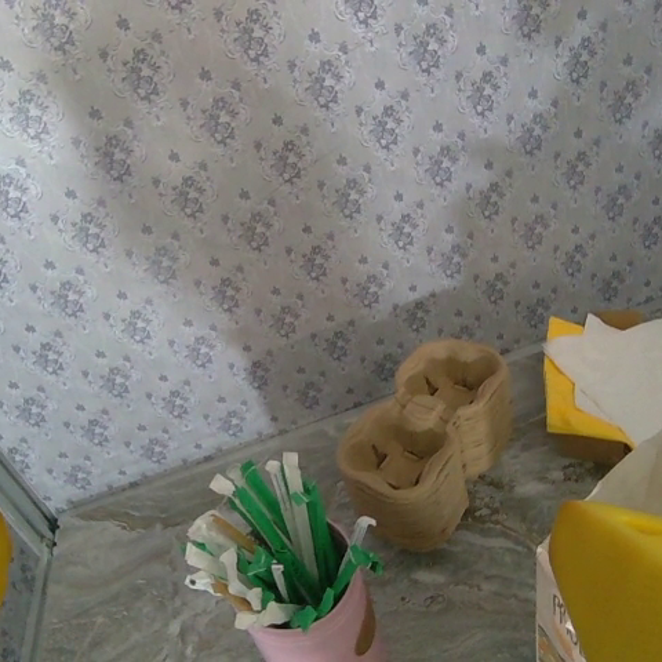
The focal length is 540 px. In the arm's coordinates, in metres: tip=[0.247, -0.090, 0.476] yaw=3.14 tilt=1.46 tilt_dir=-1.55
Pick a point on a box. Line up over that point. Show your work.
Box: pixel (655, 482)
Where the gripper would land: below the image
Offset right in the image: about 0.176 m
Offset up in the image: about 0.162 m
Image right, in the arm's axes = (cos(yaw), sin(yaw)) = (cos(3.14), sin(3.14)) = (-1.000, 0.002)
Image up, in the arm's axes = (-sin(yaw), cos(yaw)) = (-0.002, -1.000)
Move = offset right * image right + offset up * image up = 0.176 * (-1.000, 0.002) + 0.162 * (-0.002, -1.000) = (-0.176, -0.162) m
Target = tip + move = (0.247, -0.090) + (-0.176, -0.162) = (0.071, -0.252) m
Length of the move = sqrt((-0.176)^2 + (-0.162)^2) = 0.239 m
Already lined up (within 0.02 m)? 0.239 >= 0.02, so no
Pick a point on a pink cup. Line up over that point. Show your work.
Pink cup: pixel (342, 635)
Where the gripper would land: below the image
Offset right in the image: about -0.034 m
Offset up in the image: about 0.165 m
Image right, in the arm's axes = (cos(yaw), sin(yaw)) = (cos(3.14), sin(3.14)) = (-1.000, 0.002)
Image up, in the arm's axes = (-sin(yaw), cos(yaw)) = (-0.002, -1.000)
Move = offset right * image right + offset up * image up = -0.034 * (-1.000, 0.002) + 0.165 * (-0.002, -1.000) = (0.034, -0.165) m
Target = tip + move = (0.247, -0.090) + (0.034, -0.165) = (0.281, -0.255) m
Length of the move = sqrt(0.034^2 + (-0.165)^2) = 0.168 m
Already lined up (within 0.02 m)? 0.168 >= 0.02, so no
